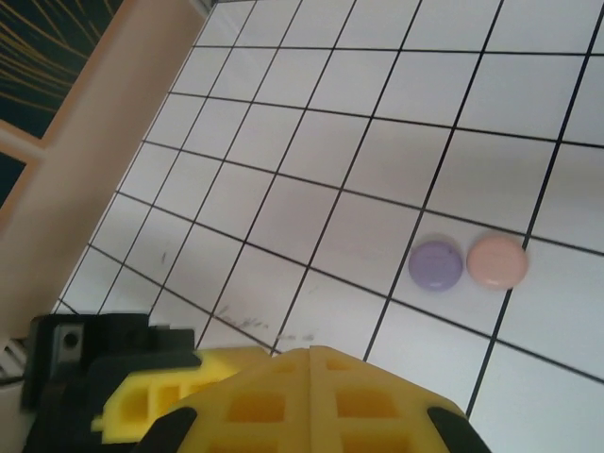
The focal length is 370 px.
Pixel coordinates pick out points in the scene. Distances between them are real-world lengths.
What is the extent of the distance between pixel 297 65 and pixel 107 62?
34.3cm

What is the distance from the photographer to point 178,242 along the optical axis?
0.534 meters

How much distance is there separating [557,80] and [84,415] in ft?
1.538

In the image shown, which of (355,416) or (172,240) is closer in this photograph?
(355,416)

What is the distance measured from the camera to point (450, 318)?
0.347 m

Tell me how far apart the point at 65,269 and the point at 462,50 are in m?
0.714

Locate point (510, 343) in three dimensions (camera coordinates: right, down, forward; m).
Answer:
(0.181, 0.098, 0.320)

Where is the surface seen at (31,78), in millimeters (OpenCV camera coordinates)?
(-409, -230, 559)

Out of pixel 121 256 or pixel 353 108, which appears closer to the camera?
pixel 353 108

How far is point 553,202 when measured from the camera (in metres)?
0.341

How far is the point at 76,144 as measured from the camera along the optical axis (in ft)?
2.062

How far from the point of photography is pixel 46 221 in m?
0.622

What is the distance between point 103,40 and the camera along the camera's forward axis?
622 mm

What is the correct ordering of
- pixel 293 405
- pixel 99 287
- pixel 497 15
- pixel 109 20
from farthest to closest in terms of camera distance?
pixel 109 20, pixel 99 287, pixel 497 15, pixel 293 405

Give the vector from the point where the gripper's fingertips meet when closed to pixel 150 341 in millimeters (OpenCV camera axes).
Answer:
(-66, 12, 63)

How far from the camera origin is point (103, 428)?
0.382 feet

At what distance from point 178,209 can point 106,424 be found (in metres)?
0.467

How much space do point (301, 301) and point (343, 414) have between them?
0.355m

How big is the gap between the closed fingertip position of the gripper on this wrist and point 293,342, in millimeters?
327

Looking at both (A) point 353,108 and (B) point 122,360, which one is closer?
(B) point 122,360

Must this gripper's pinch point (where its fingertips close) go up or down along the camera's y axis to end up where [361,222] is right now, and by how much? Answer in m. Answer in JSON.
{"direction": "up", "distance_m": 0.044}

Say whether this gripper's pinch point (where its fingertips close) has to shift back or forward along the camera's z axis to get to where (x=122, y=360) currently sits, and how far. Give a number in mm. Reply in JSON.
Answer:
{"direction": "forward", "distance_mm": 28}

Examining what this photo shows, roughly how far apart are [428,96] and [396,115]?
41 millimetres

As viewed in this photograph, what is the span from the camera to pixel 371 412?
0.234 feet

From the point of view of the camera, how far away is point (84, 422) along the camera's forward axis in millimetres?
119

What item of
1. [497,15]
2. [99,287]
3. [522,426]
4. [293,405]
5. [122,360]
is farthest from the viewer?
[99,287]

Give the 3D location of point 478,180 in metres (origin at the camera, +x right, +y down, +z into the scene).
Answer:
(0.180, -0.051, 0.378)
